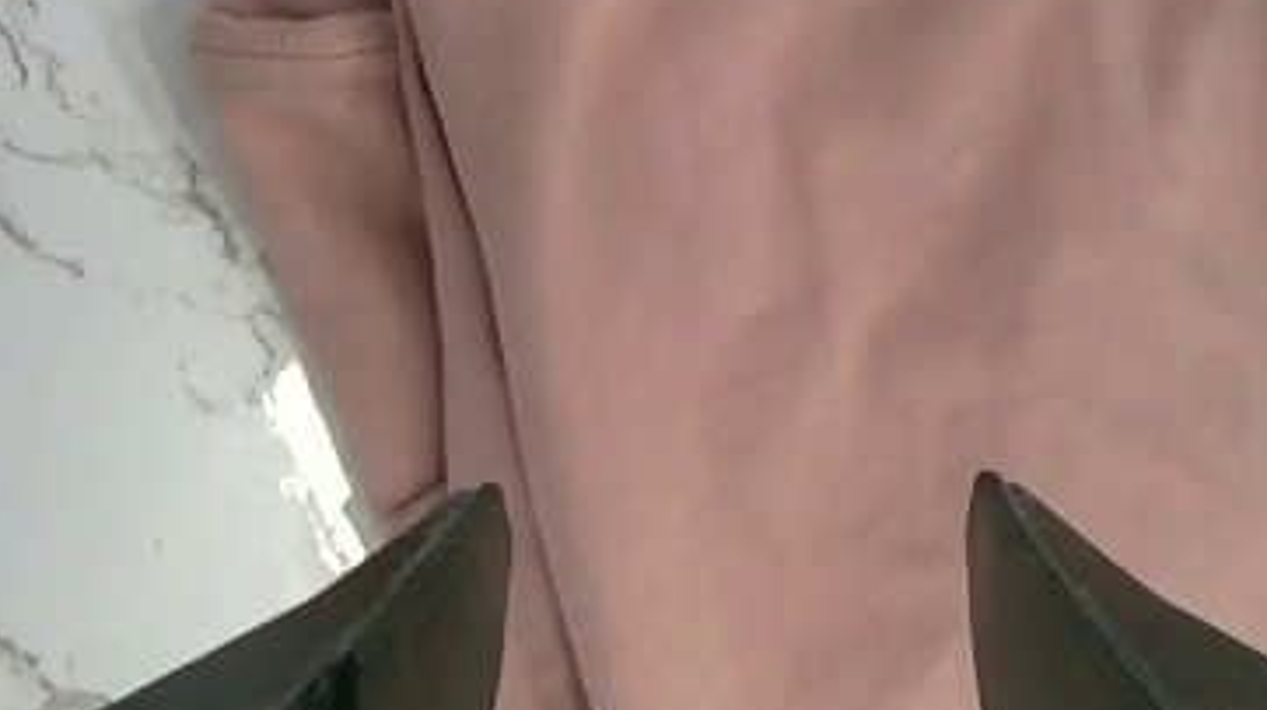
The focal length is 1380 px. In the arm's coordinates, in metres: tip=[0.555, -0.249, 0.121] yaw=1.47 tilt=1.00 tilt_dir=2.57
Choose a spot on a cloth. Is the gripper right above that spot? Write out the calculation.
Cloth: at (747, 159)
Spot straight below the gripper: (402, 445)
Error right in the picture ≈ 0.049 m
Error up in the picture ≈ 0.048 m
Picture right, in the arm's axes = (cos(yaw), sin(yaw)) = (cos(1.47), sin(1.47)) = (0.101, 0.995)
Picture up, in the arm's axes = (-sin(yaw), cos(yaw)) = (-0.995, 0.101)
Move = error right × picture right + error up × picture up = 0.049 × (0.101, 0.995) + 0.048 × (-0.995, 0.101) = (-0.043, 0.054) m
New position = tip + move = (0.555, -0.249) + (-0.043, 0.054) = (0.512, -0.195) m
Length of the move = √((-0.043)² + 0.054²) = 0.069 m
Lined up (within 0.02 m)? 0.069 ≥ 0.02, so no
